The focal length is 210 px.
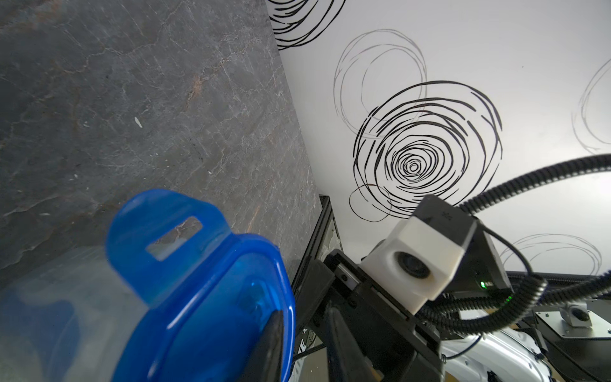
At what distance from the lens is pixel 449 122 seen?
0.452 metres

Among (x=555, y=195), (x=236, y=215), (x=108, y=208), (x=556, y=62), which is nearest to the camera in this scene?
(x=108, y=208)

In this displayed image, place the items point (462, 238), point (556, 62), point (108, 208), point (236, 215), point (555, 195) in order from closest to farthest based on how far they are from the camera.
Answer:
point (462, 238) < point (108, 208) < point (236, 215) < point (556, 62) < point (555, 195)

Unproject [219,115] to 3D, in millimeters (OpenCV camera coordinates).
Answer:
(-109, -94, 275)

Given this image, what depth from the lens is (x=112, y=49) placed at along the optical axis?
175 millimetres

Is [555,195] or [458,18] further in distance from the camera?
[555,195]

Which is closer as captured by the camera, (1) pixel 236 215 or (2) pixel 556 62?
(1) pixel 236 215

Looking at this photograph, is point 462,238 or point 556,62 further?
point 556,62

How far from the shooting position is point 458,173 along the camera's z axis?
19.55 inches

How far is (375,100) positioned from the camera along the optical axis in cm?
47.5

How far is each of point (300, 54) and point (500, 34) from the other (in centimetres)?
36.4

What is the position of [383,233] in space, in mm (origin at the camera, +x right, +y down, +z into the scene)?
(243, 116, 651)

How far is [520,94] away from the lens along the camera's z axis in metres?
0.395

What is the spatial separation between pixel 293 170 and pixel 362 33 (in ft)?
0.951

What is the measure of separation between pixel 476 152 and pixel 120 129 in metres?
0.603

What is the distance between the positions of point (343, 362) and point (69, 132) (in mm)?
212

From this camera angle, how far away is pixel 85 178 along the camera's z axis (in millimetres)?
153

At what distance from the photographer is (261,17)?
38.4cm

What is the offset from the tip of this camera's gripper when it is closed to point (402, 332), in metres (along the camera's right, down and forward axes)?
(0.067, 0.038, 0.050)

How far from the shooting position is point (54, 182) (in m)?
0.139

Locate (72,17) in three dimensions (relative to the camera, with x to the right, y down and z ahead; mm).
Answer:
(-167, -119, 153)

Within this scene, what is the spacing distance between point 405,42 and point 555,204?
465 mm

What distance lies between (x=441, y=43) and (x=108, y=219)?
544 mm

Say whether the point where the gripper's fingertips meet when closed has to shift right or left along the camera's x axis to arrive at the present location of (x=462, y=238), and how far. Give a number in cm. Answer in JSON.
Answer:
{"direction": "right", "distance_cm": 8.4}

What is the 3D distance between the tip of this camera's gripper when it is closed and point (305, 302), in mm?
58

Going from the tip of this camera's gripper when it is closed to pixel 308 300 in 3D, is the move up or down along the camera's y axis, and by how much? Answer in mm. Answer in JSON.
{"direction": "down", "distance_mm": 20}

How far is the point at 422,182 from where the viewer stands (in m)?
0.532
